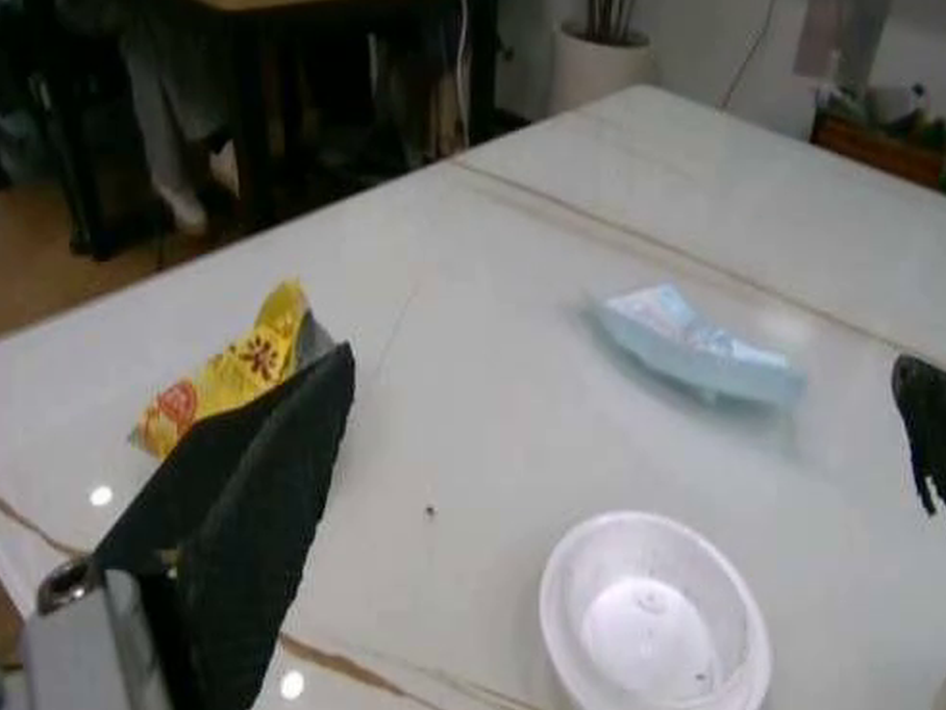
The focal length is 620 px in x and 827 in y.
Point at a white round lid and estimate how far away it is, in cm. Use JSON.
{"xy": [654, 630], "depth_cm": 26.3}
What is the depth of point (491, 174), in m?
0.582
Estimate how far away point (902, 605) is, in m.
0.292
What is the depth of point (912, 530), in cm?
32.5
